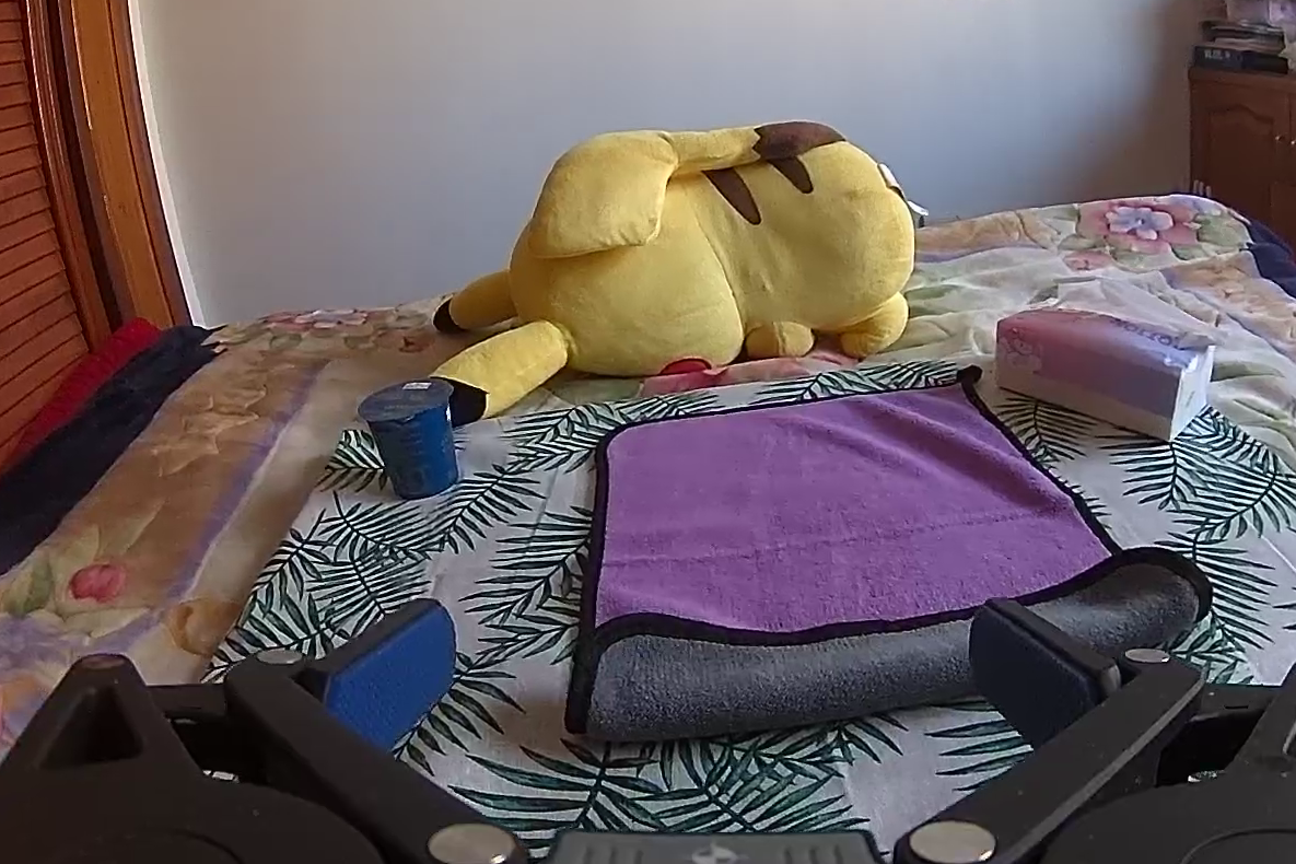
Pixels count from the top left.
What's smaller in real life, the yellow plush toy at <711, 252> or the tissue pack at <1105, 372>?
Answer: the tissue pack
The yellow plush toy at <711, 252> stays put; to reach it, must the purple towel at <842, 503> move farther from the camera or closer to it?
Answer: farther
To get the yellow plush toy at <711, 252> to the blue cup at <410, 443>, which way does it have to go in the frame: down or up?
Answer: down
